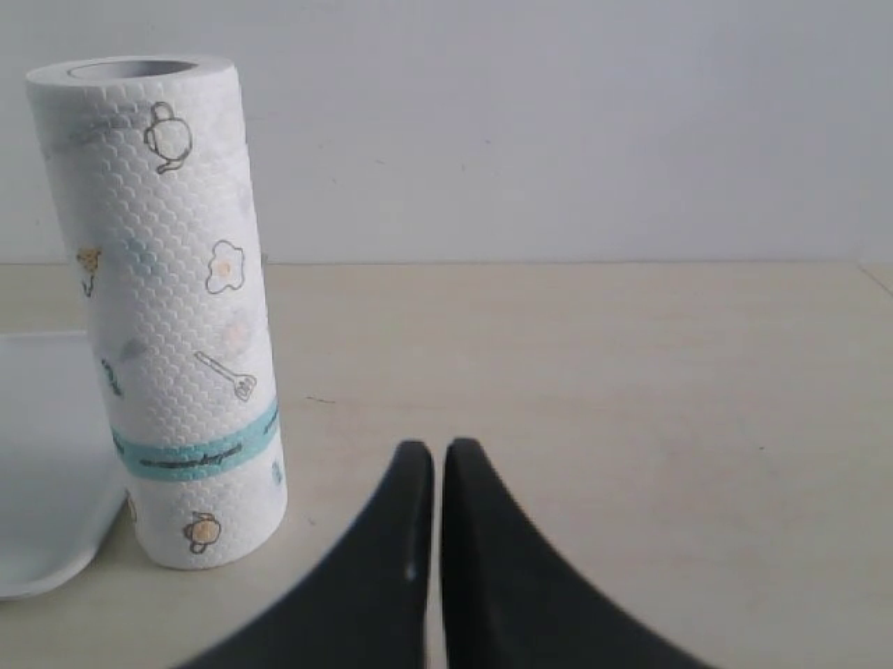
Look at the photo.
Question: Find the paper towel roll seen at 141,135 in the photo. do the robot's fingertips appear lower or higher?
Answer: Lower

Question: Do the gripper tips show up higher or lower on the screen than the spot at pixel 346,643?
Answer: Higher

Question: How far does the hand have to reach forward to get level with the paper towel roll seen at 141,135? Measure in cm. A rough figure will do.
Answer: 17 cm

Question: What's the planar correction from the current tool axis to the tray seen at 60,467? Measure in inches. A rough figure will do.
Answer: Left: 9 in; down: 7 in

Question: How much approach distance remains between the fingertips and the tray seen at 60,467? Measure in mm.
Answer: 275 mm

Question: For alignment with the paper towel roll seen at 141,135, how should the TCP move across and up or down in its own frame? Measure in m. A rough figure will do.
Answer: Left: 0.11 m; up: 0.04 m

